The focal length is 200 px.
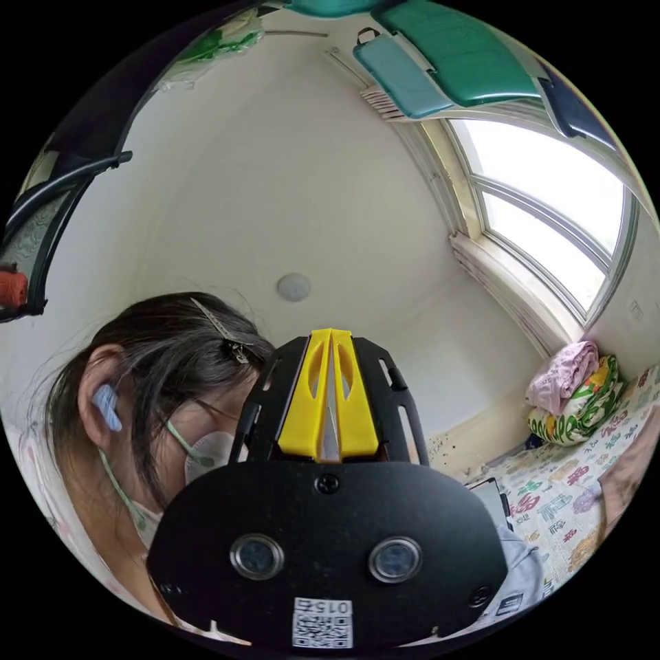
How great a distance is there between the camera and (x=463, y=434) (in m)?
2.949

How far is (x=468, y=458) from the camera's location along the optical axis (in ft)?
8.645
